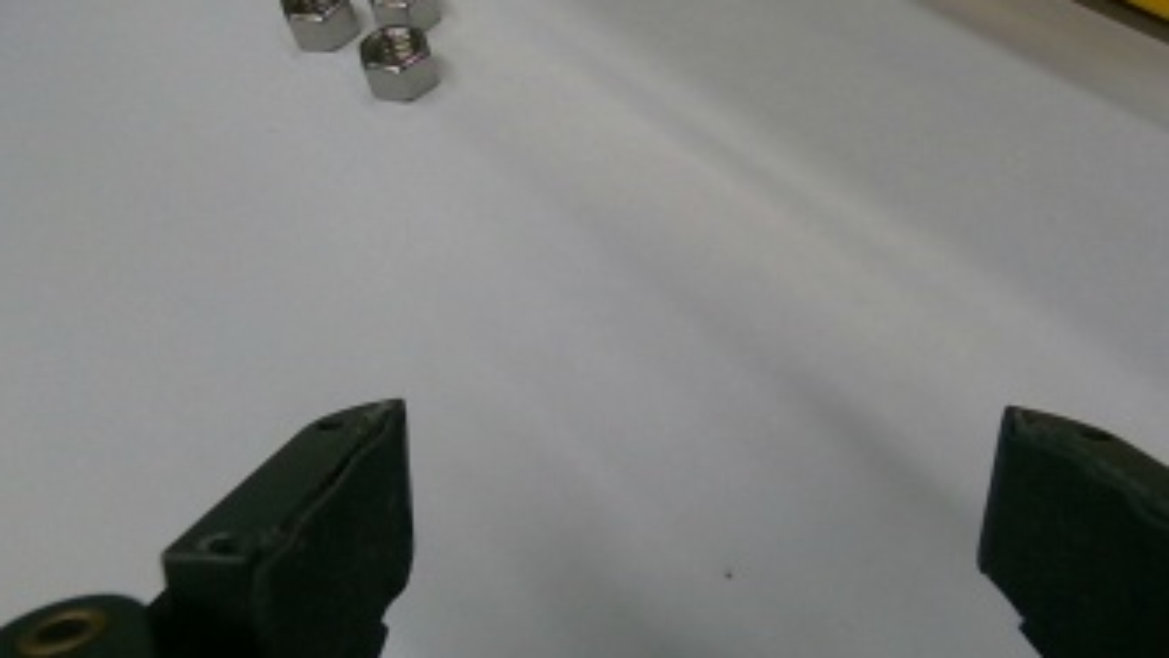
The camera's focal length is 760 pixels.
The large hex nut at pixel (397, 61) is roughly 0.02 metres across.
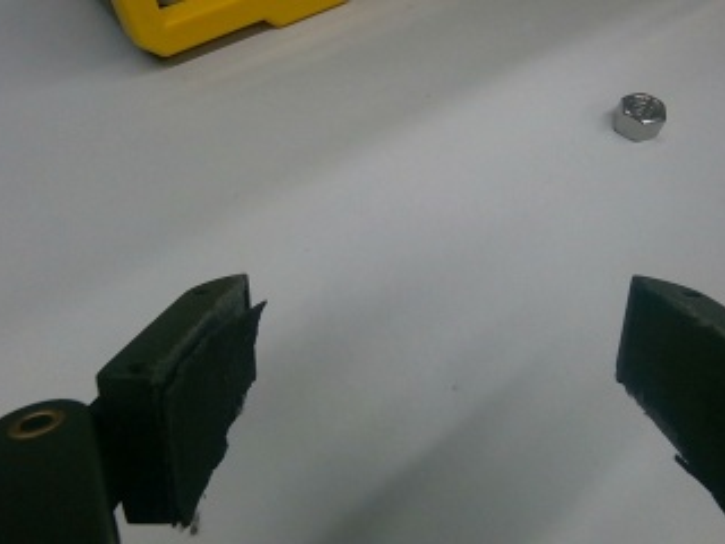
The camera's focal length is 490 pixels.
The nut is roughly 0.02 metres across.
